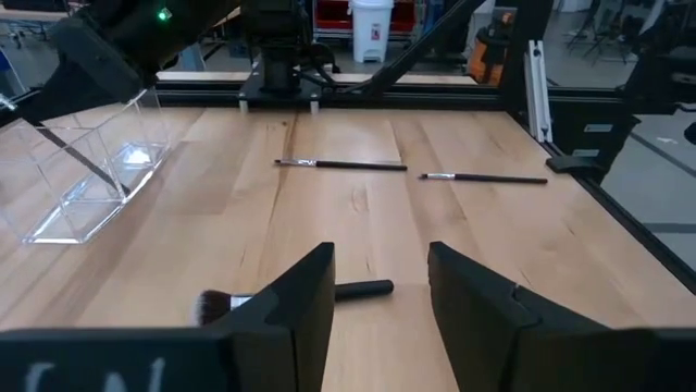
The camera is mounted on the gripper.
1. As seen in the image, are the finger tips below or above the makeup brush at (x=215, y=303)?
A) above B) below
A
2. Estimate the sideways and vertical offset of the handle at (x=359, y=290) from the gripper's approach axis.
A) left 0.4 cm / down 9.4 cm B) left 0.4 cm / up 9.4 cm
A
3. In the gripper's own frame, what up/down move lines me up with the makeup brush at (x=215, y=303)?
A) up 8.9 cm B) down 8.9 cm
B
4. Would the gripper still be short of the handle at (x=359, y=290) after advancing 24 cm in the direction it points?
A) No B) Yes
A
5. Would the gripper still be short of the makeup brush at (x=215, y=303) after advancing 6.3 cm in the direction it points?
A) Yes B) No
A
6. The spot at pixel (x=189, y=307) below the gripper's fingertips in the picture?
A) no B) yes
B
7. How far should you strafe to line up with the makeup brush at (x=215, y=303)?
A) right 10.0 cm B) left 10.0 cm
B
